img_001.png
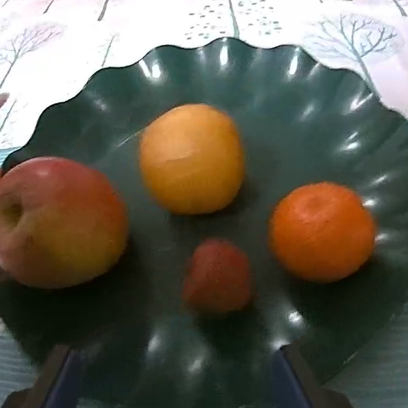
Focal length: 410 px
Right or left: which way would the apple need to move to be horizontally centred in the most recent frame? right
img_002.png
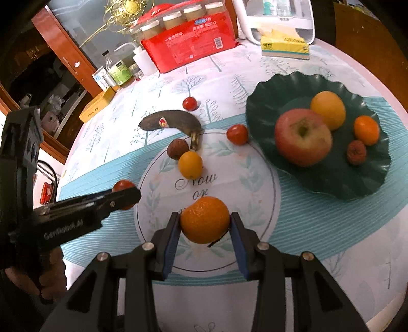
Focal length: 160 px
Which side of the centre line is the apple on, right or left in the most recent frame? right
